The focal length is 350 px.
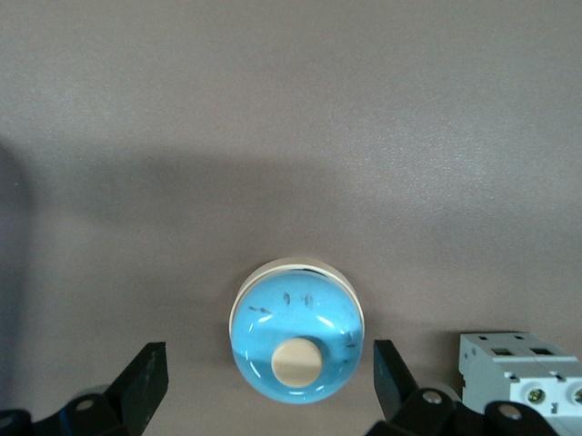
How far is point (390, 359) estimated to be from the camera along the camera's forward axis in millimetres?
130

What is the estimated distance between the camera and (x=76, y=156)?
168 millimetres

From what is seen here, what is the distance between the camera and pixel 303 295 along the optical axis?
146 mm

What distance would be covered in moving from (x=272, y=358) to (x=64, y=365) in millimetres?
122

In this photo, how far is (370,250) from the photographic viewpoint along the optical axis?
172mm

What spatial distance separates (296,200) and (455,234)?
0.259ft

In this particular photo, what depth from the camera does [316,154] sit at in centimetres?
16.6

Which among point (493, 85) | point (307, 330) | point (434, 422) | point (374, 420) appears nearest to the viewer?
point (434, 422)

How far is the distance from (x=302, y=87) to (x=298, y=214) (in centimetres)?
5.9

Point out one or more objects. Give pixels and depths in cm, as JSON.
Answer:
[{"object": "white circuit breaker", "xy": [517, 371], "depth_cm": 13.9}, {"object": "blue bell", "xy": [296, 341], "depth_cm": 13.8}]

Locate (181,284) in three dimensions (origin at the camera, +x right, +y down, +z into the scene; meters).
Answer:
(-0.056, 0.033, 0.176)

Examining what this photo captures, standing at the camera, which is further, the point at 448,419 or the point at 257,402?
the point at 257,402

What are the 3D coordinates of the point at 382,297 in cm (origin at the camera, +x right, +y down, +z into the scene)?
(4.5, 3.9, 17.5)

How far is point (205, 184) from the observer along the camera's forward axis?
169mm

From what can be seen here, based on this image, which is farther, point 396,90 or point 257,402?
point 257,402

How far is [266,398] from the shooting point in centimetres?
18.4

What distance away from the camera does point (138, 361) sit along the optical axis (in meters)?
0.13

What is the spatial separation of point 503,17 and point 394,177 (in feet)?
0.28
